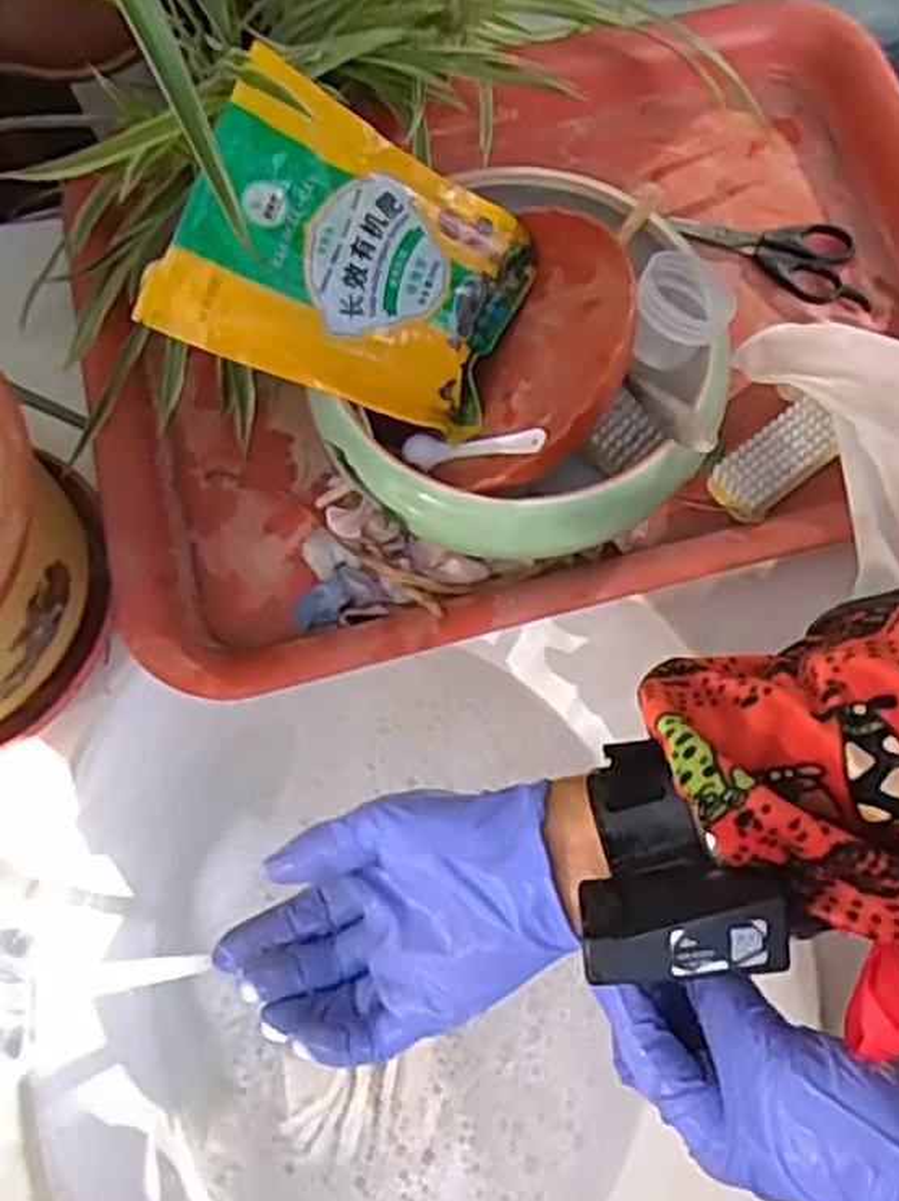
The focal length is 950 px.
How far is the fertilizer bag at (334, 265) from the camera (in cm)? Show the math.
Opposite edges: (194, 183), (503, 330)
Actual size parallel to the image plane ≈ 15.4 cm
Size in pixels = √((503 - 194)² + (330 - 183)²) = 342 px
Depth = focal length · actual size / size in pixels = 950 · 15.4 / 342 = 42.8 cm
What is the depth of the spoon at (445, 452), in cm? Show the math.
Opposite edges: (401, 452), (544, 445)
Actual size parallel to the image plane ≈ 6.7 cm
Size in pixels = √((544 - 401)² + (452 - 445)²) = 143 px
Depth = focal length · actual size / size in pixels = 950 · 6.7 / 143 = 44.5 cm
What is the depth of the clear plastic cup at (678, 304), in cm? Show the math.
Opposite edges: (676, 250), (676, 371)
Actual size parallel to the image plane ≈ 5.4 cm
Size in pixels = 371 - 250 = 121 px
Depth = focal length · actual size / size in pixels = 950 · 5.4 / 121 = 42.4 cm
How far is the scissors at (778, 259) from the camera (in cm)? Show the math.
Opposite edges: (671, 221), (855, 249)
Actual size parallel to the image plane ≈ 10.8 cm
Size in pixels = √((855 - 671)² + (249 - 221)²) = 186 px
Depth = focal length · actual size / size in pixels = 950 · 10.8 / 186 = 55.2 cm
